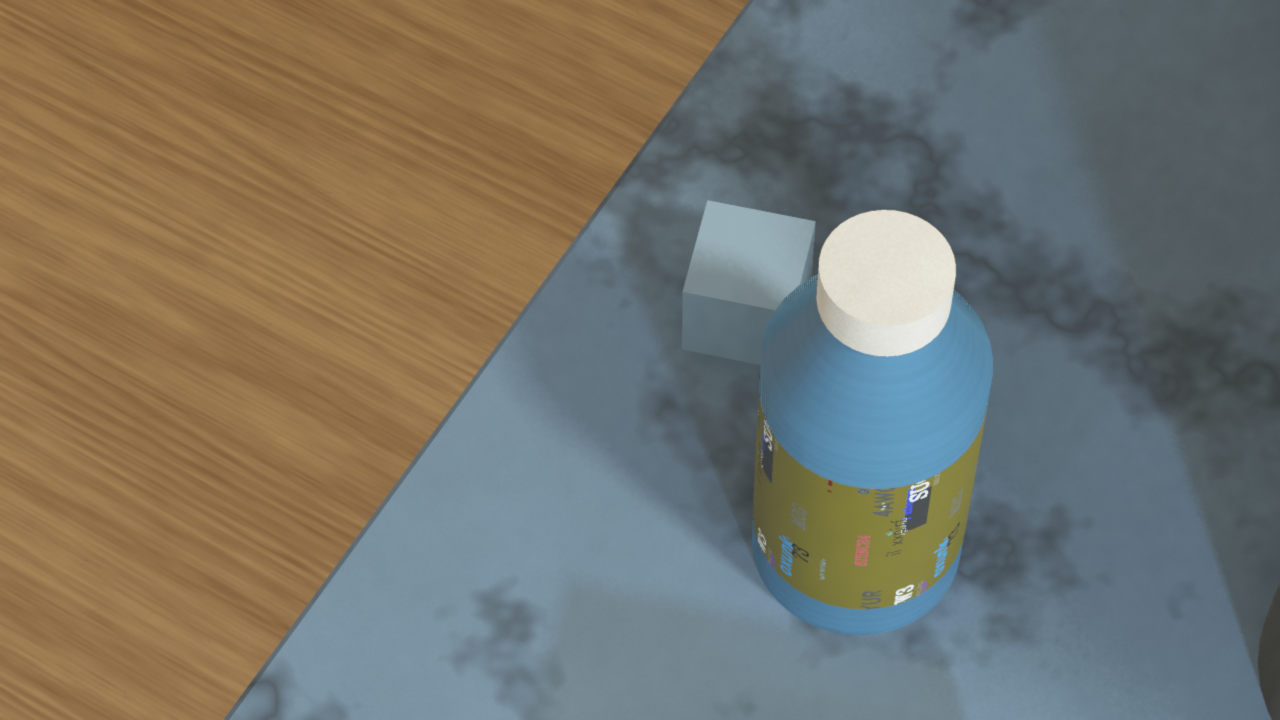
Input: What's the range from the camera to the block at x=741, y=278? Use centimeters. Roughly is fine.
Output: Roughly 79cm from the viewpoint.
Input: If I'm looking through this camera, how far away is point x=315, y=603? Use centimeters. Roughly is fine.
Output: Looks like 78cm.
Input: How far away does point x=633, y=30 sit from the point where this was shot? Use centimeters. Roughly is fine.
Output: Estimated at 176cm.
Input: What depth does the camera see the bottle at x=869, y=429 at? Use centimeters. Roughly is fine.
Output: 69cm, roughly.
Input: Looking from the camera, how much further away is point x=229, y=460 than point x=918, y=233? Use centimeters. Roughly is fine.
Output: The gap is 94cm.
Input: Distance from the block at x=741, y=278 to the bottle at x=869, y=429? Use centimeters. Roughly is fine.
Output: Around 11cm.
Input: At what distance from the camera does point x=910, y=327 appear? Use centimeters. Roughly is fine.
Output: The camera is 67cm from point x=910, y=327.
